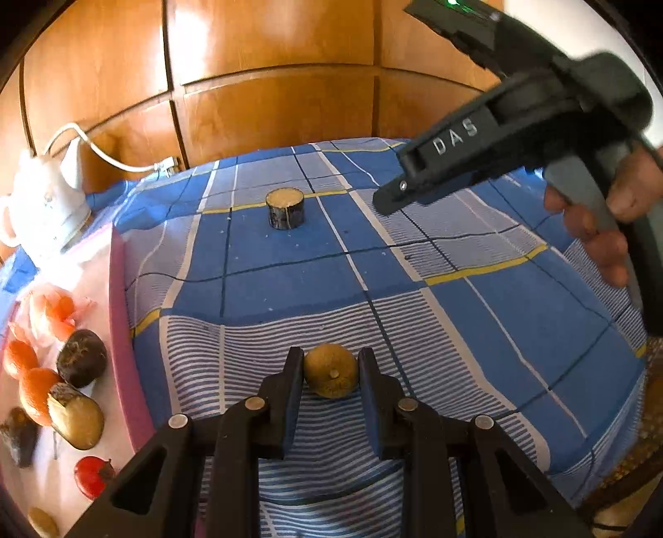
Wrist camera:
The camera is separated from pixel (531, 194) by 27 centimetres.
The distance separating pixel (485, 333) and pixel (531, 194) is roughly 29 centimetres.
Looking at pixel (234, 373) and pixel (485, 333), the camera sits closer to pixel (234, 373).
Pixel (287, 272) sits 18 centimetres from the camera.
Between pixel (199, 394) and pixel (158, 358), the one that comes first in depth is pixel (199, 394).
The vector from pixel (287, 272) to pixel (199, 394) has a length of 11 centimetres.
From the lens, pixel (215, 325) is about 14 centimetres away.
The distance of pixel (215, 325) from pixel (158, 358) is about 4 centimetres.
